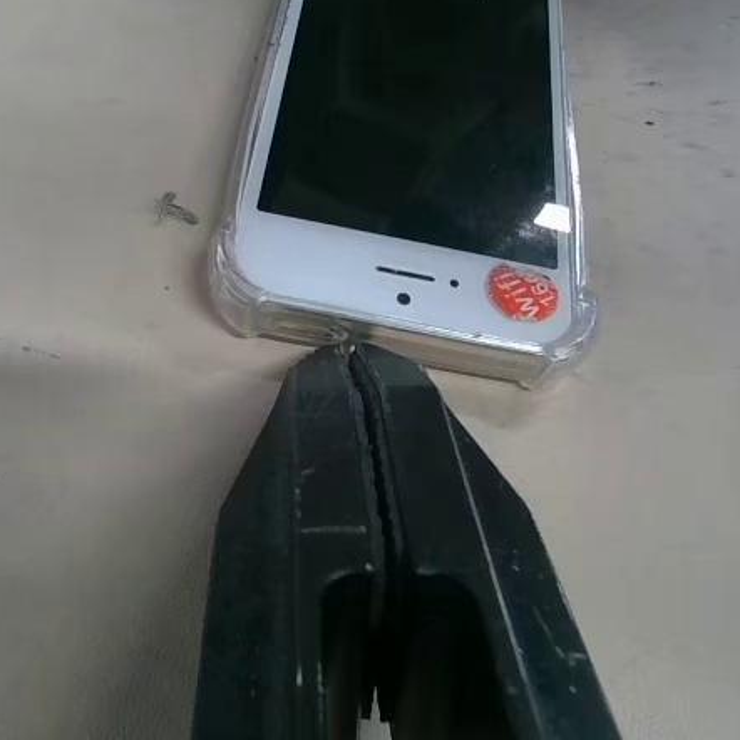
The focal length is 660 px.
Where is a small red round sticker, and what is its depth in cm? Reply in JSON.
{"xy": [524, 290], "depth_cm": 10.6}
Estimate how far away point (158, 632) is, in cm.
7.9
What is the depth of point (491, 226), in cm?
11.2
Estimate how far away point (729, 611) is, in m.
0.088
